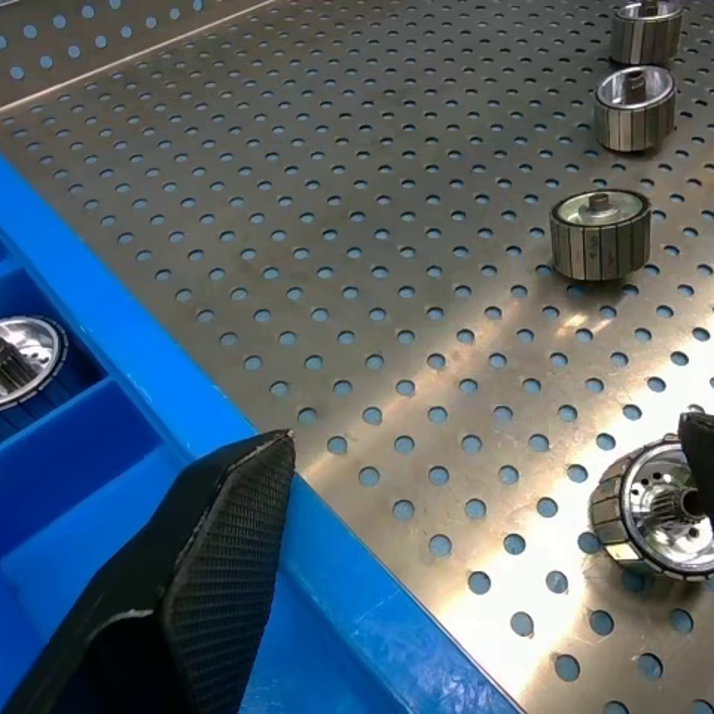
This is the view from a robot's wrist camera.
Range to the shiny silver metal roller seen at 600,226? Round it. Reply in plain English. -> Relative to the camera, the shiny silver metal roller seen at 600,226 sits at a depth of 0.22 meters.
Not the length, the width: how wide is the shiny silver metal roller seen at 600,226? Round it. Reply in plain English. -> The real width of the shiny silver metal roller seen at 600,226 is roughly 0.04 meters.
